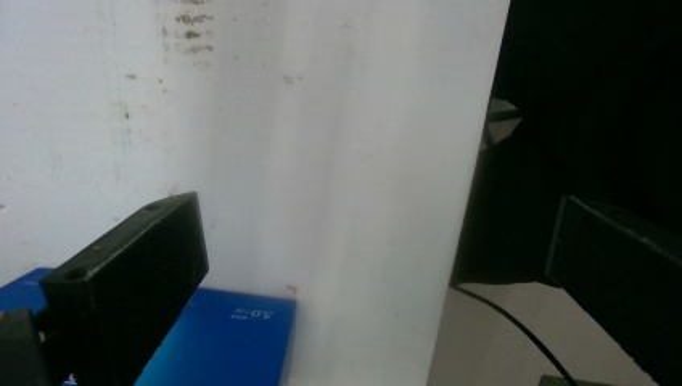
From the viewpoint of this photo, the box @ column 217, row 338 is 27 centimetres away.
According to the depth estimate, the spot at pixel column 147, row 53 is 27 centimetres from the camera.
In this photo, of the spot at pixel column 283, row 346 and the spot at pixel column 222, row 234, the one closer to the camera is the spot at pixel column 283, row 346.
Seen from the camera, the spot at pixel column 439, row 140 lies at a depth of 29 centimetres.
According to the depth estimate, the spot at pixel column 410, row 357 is 35 centimetres from the camera.
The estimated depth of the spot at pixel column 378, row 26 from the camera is 26 centimetres.
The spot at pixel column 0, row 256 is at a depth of 32 centimetres.
